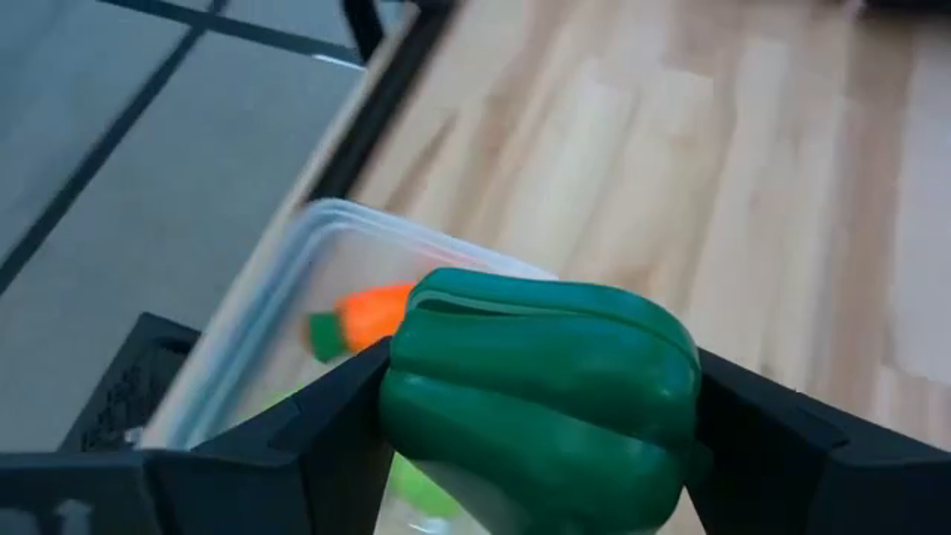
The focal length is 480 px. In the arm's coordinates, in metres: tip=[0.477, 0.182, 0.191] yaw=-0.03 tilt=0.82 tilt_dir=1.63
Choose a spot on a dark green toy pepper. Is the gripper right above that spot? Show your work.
Dark green toy pepper: at (535, 394)
Going straight down, the gripper lands at: (524, 356)
Error right in the picture ~ 0.001 m
Error up in the picture ~ -0.015 m
Picture right, in the arm's axes = (cos(yaw), sin(yaw)) = (cos(-0.03), sin(-0.03)) = (1.000, -0.030)
Picture up, in the arm's axes = (-sin(yaw), cos(yaw)) = (0.030, 1.000)
Move = error right * picture right + error up * picture up = 0.001 * (1.000, -0.030) + (-0.015) * (0.030, 1.000) = (0.001, -0.015) m
Goal = tip + move = (0.477, 0.182) + (0.001, -0.015) = (0.478, 0.167) m
Distance to move = sqrt(0.001**2 + (-0.015)**2) = 0.015 m
Lined up (within 0.02 m)? 0.015 < 0.02, so yes
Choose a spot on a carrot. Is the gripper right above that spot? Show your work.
Carrot: at (372, 312)
Going straight down, the gripper lands at: (524, 356)
Error right in the picture ~ -0.087 m
Error up in the picture ~ 0.072 m
Picture right, in the arm's axes = (cos(yaw), sin(yaw)) = (cos(-0.03), sin(-0.03)) = (1.000, -0.030)
Picture up, in the arm's axes = (-sin(yaw), cos(yaw)) = (0.030, 1.000)
Move = error right * picture right + error up * picture up = -0.087 * (1.000, -0.030) + 0.072 * (0.030, 1.000) = (-0.085, 0.075) m
Goal = tip + move = (0.477, 0.182) + (-0.085, 0.075) = (0.392, 0.257) m
Distance to move = sqrt((-0.085)**2 + 0.075**2) = 0.113 m
Lined up (within 0.02 m)? 0.113 >= 0.02, so no
